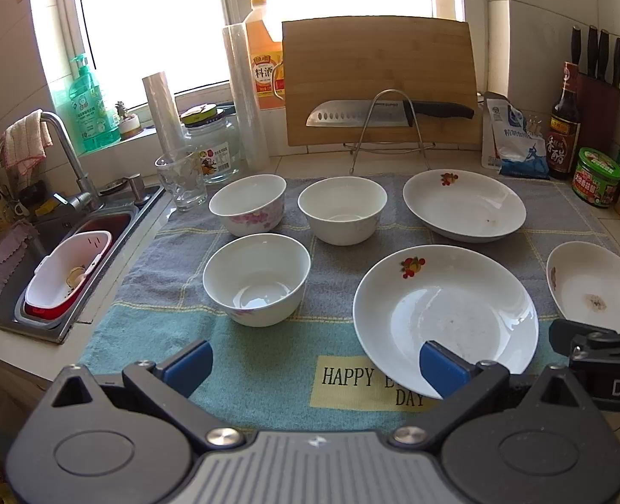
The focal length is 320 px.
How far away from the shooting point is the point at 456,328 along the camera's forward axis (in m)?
0.286

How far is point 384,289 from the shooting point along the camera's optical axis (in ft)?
1.060

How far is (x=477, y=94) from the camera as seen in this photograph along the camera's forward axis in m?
0.529

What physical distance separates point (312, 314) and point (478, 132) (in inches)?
18.08

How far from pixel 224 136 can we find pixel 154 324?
1.269 ft

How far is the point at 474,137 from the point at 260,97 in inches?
16.99

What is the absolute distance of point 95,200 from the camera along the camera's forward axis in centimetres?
64.5

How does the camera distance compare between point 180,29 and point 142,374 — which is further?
point 180,29

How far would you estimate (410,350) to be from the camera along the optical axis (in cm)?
27.6

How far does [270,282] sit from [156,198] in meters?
0.392

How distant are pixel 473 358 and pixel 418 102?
1.422 feet

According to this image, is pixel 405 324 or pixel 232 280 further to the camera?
pixel 232 280

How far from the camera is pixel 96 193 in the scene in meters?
0.649

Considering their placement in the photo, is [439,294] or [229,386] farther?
[439,294]

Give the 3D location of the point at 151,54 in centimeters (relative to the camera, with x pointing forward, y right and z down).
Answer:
(67.2, -43.7, -54.7)

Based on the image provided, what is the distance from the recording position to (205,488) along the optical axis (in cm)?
4.2

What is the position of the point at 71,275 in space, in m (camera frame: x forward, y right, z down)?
(0.541, -0.512, 0.044)

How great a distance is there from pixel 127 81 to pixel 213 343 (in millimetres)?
836

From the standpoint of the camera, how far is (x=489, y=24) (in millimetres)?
503

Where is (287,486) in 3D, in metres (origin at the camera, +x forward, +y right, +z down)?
(0.044, -0.004, 0.041)

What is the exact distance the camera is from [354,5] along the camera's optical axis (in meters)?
0.573

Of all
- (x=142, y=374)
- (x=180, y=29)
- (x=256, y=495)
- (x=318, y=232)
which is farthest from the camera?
(x=180, y=29)

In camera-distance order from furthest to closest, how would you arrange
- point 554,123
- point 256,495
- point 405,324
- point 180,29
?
point 180,29 → point 554,123 → point 405,324 → point 256,495
